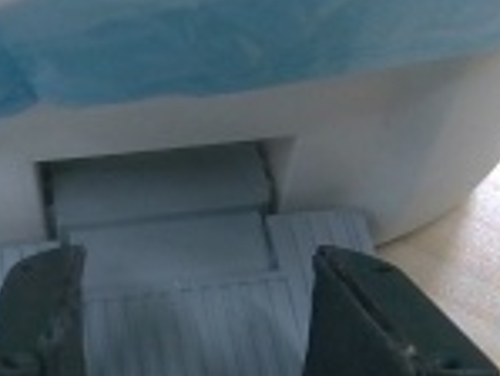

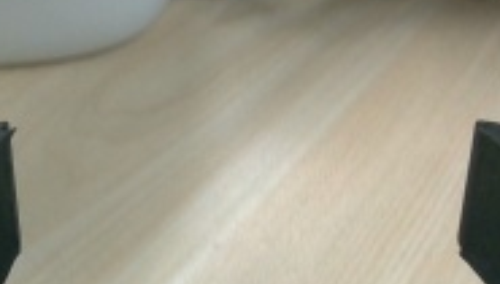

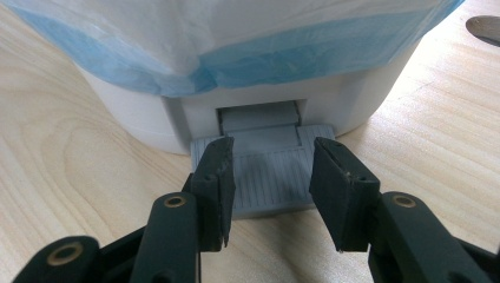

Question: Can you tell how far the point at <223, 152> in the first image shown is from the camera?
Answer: 11.5 cm.

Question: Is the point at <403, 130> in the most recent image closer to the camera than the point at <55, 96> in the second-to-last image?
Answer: Yes.

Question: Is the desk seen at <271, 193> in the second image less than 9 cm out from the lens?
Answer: No.

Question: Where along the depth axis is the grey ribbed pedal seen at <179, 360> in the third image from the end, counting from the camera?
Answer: 9.9 cm.

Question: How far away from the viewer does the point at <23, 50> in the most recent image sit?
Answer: 19.0 cm.

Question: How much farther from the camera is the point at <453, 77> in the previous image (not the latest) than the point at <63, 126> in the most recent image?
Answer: 11.3 cm.

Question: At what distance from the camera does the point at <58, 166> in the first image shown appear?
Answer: 11.2 cm.

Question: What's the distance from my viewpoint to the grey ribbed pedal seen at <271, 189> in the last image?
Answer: 9.7 cm.

